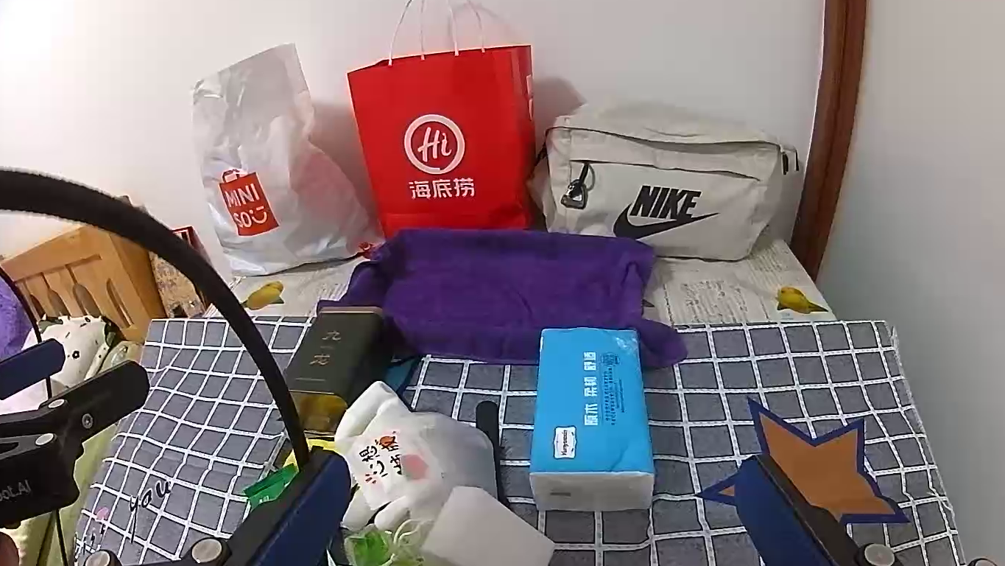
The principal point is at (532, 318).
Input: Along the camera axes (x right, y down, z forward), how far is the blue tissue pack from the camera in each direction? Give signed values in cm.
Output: [3.5, 8.8, 30.8]
